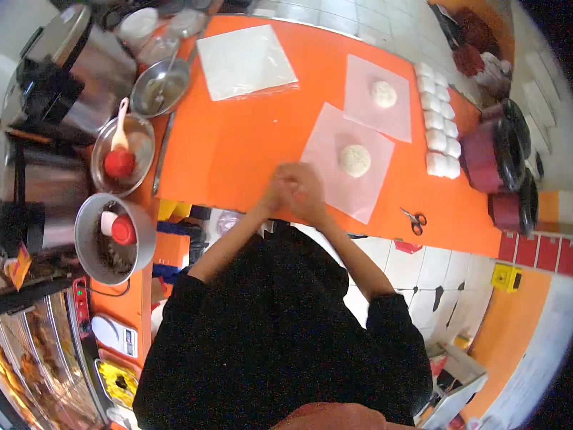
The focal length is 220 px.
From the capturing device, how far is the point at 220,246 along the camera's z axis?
0.387 meters

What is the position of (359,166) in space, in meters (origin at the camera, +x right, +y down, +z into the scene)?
(0.188, -0.123, 0.531)

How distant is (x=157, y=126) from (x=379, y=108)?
65.4 centimetres

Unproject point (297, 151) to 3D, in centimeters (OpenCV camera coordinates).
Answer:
(3.1, -16.5, 55.9)

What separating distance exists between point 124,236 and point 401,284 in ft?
6.113

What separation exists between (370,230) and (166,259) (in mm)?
956

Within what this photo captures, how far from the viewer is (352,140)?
0.576 meters

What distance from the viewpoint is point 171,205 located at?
109.2 centimetres

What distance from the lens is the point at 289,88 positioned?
538 millimetres

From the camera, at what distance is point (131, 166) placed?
50.1cm

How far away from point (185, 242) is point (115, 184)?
0.590 metres

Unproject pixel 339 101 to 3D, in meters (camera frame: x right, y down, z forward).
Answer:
(0.165, -0.327, 0.570)

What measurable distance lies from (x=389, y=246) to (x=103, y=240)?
1.661 m

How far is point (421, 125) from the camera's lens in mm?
594

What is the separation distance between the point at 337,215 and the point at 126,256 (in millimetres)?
625

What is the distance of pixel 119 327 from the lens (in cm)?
48.1

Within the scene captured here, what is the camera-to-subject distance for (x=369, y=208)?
592 mm

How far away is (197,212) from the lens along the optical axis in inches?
46.85
